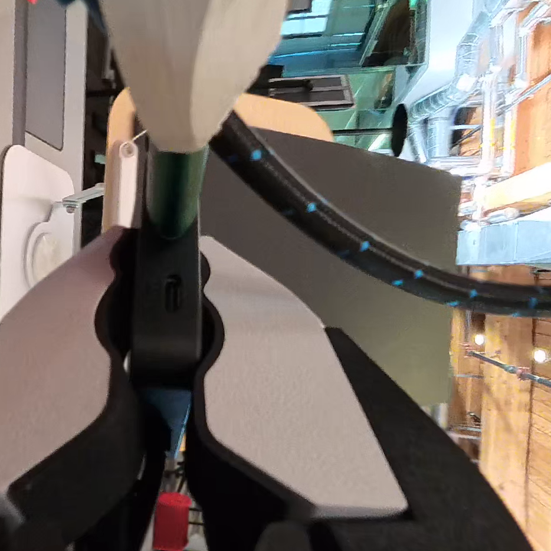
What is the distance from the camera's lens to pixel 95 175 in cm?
227.2

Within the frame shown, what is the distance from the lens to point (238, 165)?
77mm

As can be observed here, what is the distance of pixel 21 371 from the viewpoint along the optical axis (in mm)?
73

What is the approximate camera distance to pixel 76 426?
0.067 m

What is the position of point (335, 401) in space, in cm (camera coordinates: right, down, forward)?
(0.8, 2.1, 8.2)

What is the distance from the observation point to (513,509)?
5.273 metres

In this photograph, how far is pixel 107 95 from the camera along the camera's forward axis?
196.2 centimetres

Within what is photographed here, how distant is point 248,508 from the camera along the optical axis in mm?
69

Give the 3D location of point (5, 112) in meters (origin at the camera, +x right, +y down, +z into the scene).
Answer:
(-0.261, -0.158, 0.410)

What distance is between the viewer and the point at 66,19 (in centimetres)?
53.9

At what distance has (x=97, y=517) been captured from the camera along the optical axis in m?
0.069
